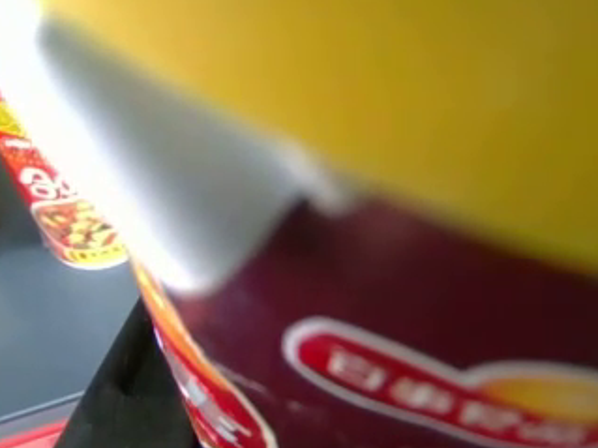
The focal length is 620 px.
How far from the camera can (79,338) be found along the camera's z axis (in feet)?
1.066

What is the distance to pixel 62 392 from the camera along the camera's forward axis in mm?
301

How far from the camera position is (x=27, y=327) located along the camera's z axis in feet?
1.076

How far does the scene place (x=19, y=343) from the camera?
32.0cm

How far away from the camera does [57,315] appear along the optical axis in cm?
33.5

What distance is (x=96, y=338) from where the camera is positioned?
0.325 meters

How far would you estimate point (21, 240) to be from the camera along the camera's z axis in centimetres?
37.3
